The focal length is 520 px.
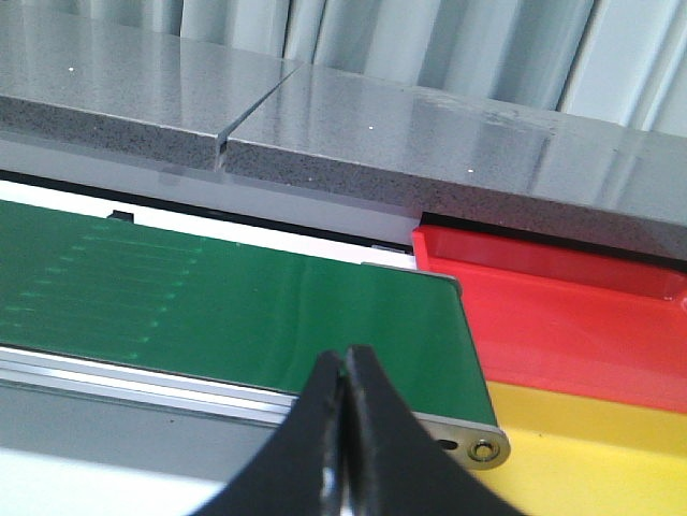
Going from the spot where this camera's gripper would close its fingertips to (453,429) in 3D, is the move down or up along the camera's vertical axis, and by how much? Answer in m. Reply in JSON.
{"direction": "down", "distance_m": 0.057}

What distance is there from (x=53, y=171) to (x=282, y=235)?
10.08 inches

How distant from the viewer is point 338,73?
999mm

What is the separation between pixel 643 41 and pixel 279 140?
798 mm

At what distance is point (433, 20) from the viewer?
1005mm

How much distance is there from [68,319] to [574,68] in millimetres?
1031

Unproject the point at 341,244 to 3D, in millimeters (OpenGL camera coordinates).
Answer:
(-5, 2, -569)

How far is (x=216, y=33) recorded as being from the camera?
1043 millimetres

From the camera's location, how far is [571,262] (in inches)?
21.92

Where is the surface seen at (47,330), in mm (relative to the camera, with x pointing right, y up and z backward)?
(-153, -43, -271)

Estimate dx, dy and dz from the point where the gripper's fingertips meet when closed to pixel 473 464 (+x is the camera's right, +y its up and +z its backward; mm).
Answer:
(63, -78, -149)

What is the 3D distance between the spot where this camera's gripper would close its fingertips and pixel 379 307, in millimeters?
226

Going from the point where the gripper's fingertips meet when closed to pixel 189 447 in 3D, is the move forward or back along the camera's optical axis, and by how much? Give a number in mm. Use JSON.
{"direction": "forward", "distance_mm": 159}

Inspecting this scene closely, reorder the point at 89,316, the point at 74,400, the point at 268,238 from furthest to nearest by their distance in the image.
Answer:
1. the point at 268,238
2. the point at 89,316
3. the point at 74,400

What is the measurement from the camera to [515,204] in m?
0.529

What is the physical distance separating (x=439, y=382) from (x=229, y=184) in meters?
0.352

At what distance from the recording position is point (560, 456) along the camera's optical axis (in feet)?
1.122

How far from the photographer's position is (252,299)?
1.073 feet

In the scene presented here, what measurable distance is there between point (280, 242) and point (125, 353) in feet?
0.955

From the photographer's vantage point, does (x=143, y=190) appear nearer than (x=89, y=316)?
No

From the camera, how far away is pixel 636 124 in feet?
3.416

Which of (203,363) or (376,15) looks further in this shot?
(376,15)

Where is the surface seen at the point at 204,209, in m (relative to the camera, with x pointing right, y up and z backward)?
(-0.156, 0.041, -0.577)

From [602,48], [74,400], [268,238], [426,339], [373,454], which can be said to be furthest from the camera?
[602,48]

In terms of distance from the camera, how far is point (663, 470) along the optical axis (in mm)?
346

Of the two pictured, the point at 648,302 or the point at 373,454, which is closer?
the point at 373,454

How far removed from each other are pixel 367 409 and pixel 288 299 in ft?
0.820
